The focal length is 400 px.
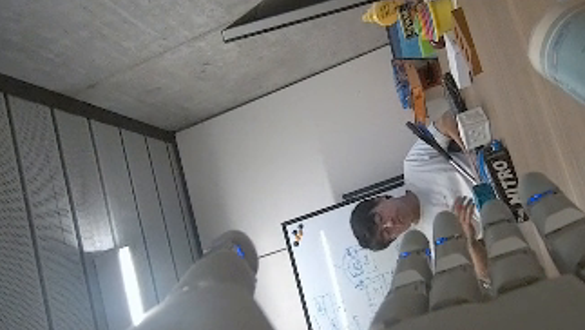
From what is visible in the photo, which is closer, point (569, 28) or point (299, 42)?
point (569, 28)

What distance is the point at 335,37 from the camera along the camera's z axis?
2128mm

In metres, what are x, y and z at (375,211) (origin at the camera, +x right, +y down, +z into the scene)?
(0.337, 0.171, 1.550)

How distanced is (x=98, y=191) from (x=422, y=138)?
4.902ft

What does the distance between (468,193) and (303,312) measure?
3.402 ft

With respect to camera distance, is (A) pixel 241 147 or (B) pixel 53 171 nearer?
(B) pixel 53 171

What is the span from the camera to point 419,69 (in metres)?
1.921

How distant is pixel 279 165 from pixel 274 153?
0.080 meters

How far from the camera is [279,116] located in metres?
2.487

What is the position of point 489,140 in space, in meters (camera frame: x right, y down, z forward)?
(0.412, -0.046, 0.795)

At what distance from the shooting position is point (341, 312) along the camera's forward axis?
6.460 ft

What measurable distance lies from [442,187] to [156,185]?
1601 mm

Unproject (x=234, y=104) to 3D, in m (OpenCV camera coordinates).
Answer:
(-0.332, -0.329, 2.549)

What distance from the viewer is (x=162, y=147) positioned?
2.555 metres

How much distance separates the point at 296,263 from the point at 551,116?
185.6cm

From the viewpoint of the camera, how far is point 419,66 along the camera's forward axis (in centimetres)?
192.9

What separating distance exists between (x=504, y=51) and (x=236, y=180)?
220.7cm

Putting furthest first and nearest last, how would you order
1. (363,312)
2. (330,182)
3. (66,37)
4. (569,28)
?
1. (330,182)
2. (363,312)
3. (66,37)
4. (569,28)

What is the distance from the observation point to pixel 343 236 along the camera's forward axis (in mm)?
2025

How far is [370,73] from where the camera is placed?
2.330 meters

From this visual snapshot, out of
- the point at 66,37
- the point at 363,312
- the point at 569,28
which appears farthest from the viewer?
the point at 363,312

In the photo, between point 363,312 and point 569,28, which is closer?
point 569,28

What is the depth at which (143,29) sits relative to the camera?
172.8 cm
